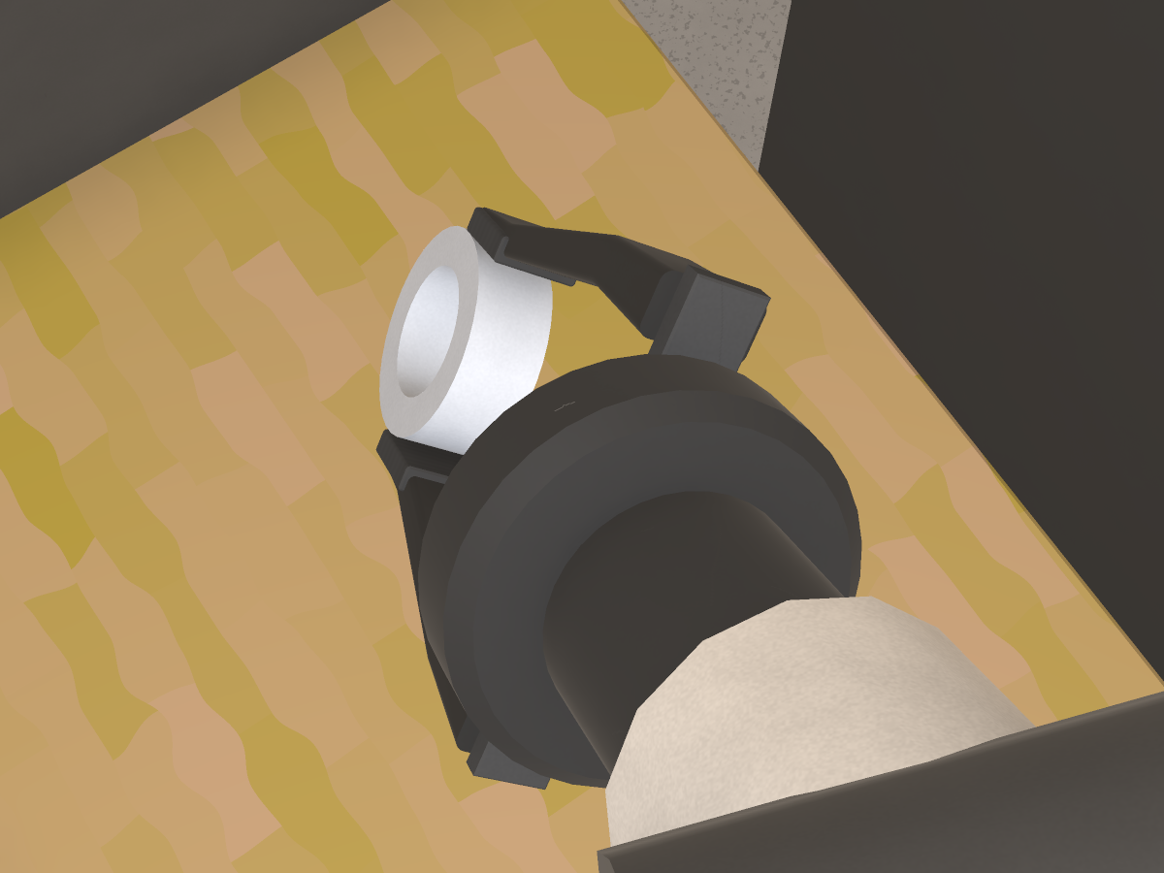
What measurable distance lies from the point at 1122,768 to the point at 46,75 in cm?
54.9

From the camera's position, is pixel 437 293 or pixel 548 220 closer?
pixel 437 293

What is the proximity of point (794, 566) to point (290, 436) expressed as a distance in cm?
42.2

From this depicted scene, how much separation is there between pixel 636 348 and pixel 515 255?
0.997 feet

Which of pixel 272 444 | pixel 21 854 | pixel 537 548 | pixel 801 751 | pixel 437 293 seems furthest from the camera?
pixel 272 444

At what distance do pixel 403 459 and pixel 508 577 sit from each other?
0.393ft

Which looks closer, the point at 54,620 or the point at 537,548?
the point at 537,548

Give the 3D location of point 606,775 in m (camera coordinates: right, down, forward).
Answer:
(0.005, 0.063, 0.378)

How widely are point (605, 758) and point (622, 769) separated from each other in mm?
28

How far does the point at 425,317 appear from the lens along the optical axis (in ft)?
1.618

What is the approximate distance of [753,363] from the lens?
745 mm

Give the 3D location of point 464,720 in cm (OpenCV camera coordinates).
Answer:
(-2.3, 5.6, 40.2)

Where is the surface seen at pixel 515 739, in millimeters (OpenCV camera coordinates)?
(-12, 55, 368)

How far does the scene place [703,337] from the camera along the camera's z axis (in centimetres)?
37.7

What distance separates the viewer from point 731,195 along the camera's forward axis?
76.9 cm

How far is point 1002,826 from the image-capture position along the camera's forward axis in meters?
0.240

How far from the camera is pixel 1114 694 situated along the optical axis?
0.702 m

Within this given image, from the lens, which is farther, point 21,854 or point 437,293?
point 21,854

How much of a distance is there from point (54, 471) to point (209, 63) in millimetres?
162

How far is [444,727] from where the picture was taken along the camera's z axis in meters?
0.695

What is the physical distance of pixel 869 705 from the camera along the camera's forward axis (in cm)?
28.0

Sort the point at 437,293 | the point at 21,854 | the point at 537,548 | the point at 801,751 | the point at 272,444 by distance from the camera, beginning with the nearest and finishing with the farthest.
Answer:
1. the point at 801,751
2. the point at 537,548
3. the point at 437,293
4. the point at 21,854
5. the point at 272,444

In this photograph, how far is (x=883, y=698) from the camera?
0.281m
